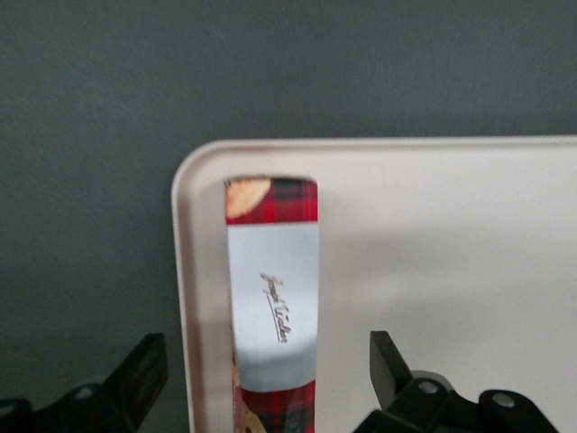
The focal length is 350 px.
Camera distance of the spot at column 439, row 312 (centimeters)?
around 23.7 cm
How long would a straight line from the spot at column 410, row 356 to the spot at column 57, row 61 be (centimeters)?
around 28.0 cm
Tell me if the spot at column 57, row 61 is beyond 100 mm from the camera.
yep
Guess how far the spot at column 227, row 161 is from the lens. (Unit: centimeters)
around 20.7 cm
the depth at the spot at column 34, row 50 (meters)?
around 0.185 m
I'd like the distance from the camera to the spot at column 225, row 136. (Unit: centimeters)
around 20.4 cm
